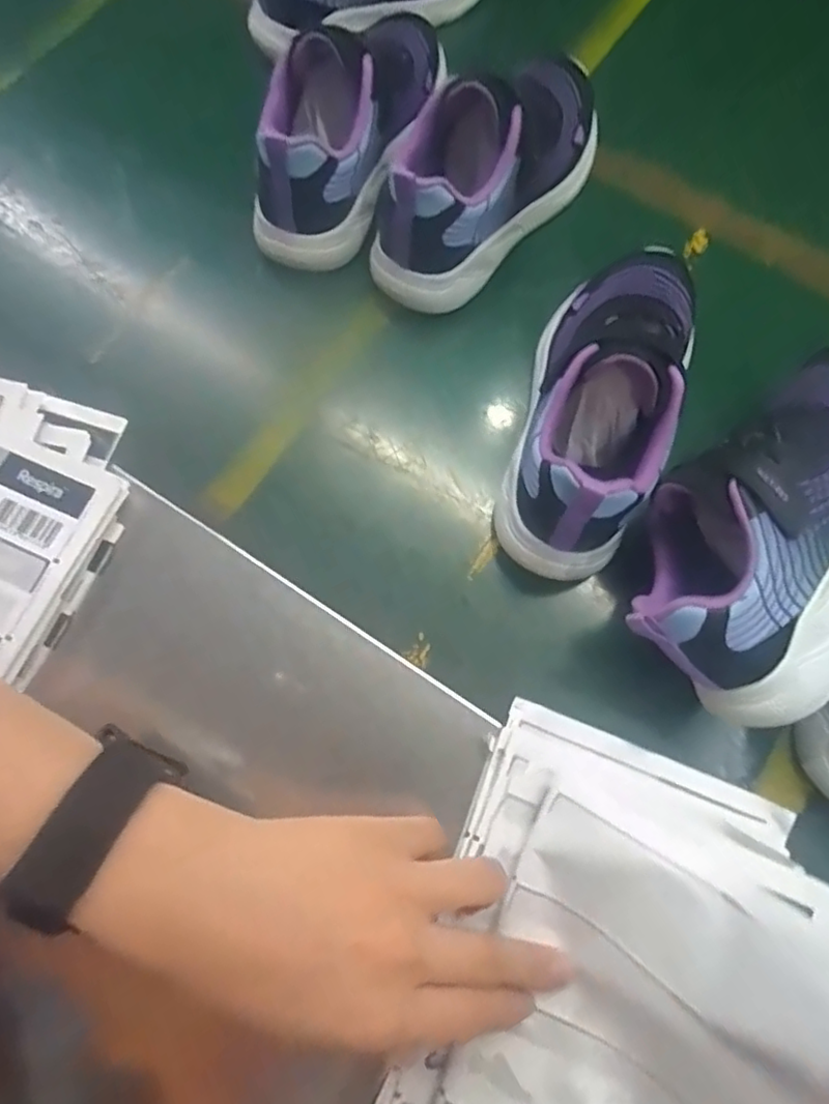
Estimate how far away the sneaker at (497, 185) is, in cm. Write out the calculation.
Edge pixels: (583, 70), (372, 281)
Physical size parallel to the image plane ≈ 19.2 cm
Size in pixels = √((583 - 372)² + (281 - 70)²) = 298 px
Focal length ≈ 650 px
Depth = focal length · physical size / size in pixels = 650 · 19.2 / 298 = 41.9 cm
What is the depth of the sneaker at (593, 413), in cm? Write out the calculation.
Edge pixels: (651, 246), (561, 582)
Physical size parallel to the image plane ≈ 19.5 cm
Size in pixels = √((651 - 561)² + (582 - 246)²) = 348 px
Depth = focal length · physical size / size in pixels = 650 · 19.5 / 348 = 36.4 cm
